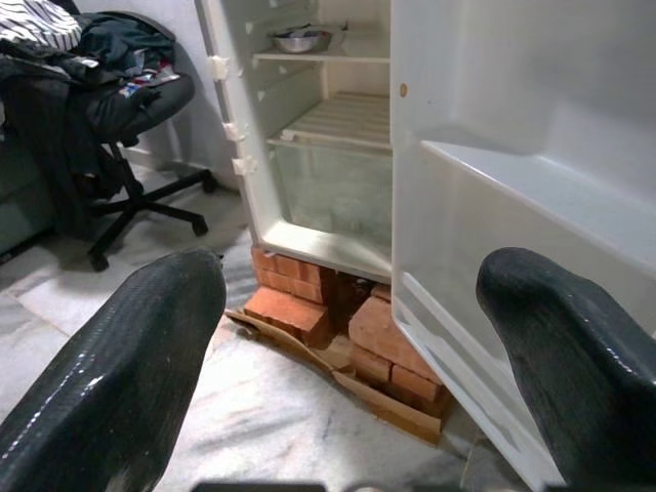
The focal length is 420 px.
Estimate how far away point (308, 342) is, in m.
1.016
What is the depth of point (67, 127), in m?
1.062
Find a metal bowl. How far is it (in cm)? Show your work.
Position in the image: (318, 41)
Edges: (275, 46), (330, 41)
Apparent size = sqrt((330 - 275)^2 + (46 - 41)^2) = 55 px
Physical size ≈ 10.9 cm
Distance from the camera = focal length * physical size / apparent size = 420 * 10.9 / 55 = 83.2 cm
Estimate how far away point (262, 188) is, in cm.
95.3
